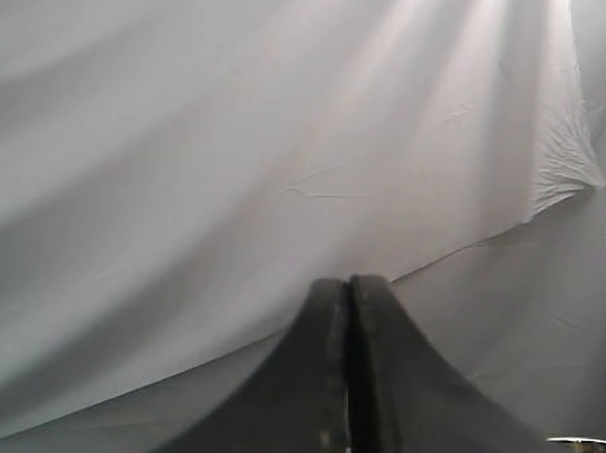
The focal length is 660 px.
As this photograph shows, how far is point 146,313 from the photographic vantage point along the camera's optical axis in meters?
0.718

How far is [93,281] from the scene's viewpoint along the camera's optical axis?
2.284 ft

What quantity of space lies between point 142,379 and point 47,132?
27.6cm

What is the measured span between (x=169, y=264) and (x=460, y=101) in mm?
357

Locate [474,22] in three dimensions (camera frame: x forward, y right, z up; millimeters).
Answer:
(696, 185, 221)

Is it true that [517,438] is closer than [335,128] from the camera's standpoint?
Yes

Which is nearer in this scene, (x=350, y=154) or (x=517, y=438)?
(x=517, y=438)

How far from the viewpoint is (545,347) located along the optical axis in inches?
30.79

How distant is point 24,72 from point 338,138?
308 millimetres

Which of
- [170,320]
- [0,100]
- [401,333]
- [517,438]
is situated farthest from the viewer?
[170,320]

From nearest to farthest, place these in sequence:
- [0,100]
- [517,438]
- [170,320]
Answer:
[517,438]
[0,100]
[170,320]

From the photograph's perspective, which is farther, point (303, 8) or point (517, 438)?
point (303, 8)

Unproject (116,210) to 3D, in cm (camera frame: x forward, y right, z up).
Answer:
(68.2, -18.6, 1.6)

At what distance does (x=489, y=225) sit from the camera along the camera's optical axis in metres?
0.746

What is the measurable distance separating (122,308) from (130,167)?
147 mm

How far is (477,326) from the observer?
0.772 metres

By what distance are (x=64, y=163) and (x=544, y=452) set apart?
65.4 centimetres

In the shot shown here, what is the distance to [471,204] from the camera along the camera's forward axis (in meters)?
0.739

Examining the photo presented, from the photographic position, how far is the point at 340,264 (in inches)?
28.92

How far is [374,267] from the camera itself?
74.2 cm

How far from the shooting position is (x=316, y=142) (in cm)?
69.7

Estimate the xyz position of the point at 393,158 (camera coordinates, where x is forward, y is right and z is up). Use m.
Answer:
(0.712, 0.098, 0.074)

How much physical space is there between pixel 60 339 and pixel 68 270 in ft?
0.241
